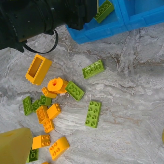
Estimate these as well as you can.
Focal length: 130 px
<question>How big is the gap between the gripper tips and the green brick at (104, 11) in mm? Roughly is fine. Spell it out.</question>
<answer>three hundred eighty-six millimetres</answer>
